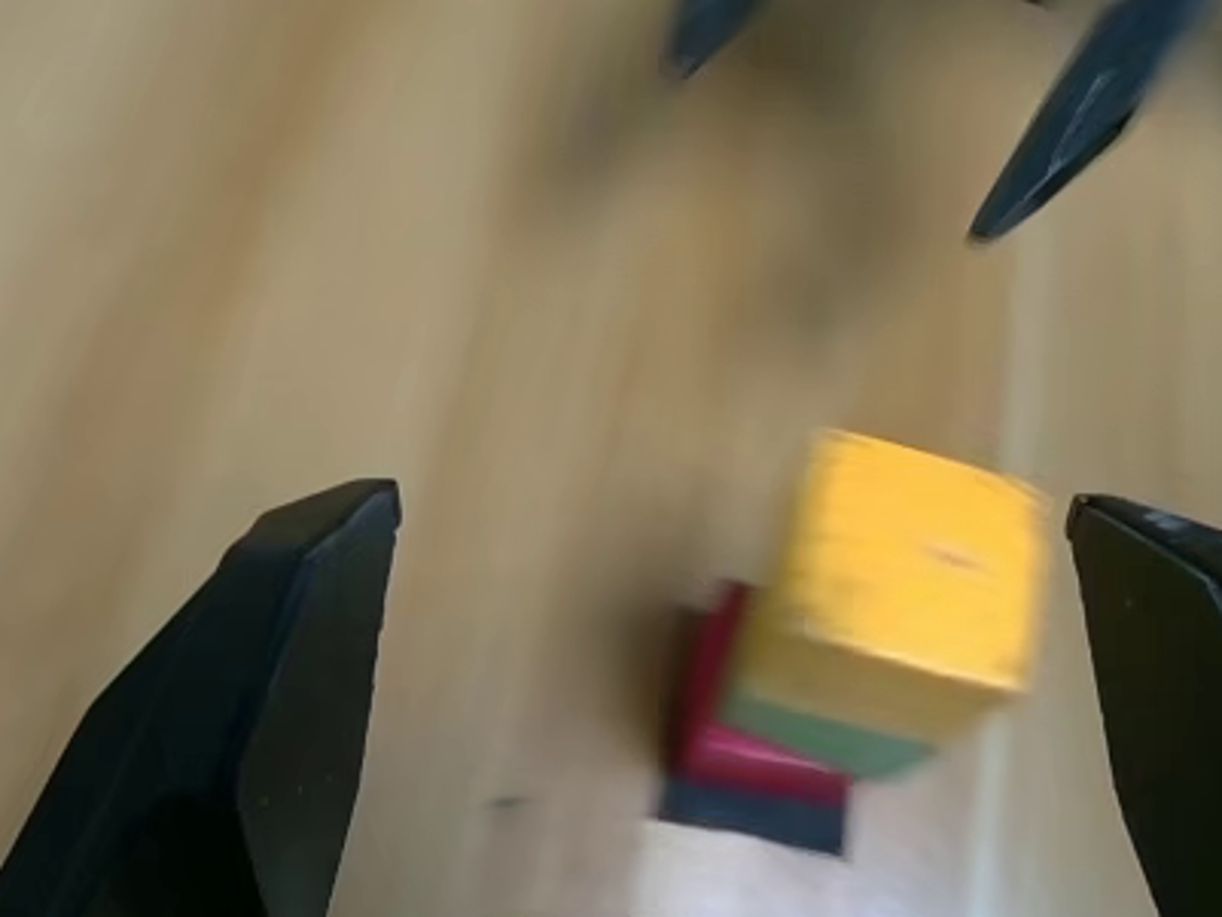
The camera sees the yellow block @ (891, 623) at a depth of 20.3 cm.
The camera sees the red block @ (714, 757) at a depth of 28.2 cm.
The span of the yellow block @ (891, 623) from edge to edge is 4.5 cm.
